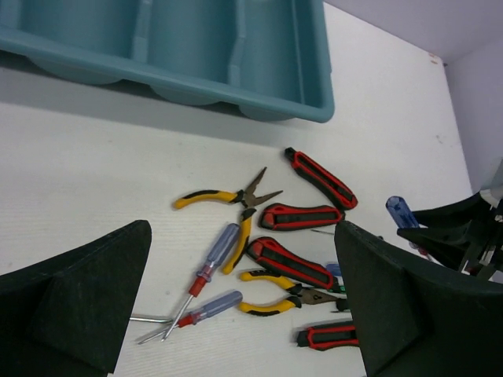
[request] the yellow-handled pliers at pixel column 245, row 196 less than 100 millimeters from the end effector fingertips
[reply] no
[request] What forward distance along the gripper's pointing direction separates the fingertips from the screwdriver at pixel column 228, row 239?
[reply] 117 millimeters
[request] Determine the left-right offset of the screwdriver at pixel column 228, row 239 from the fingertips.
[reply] left: 26 millimeters
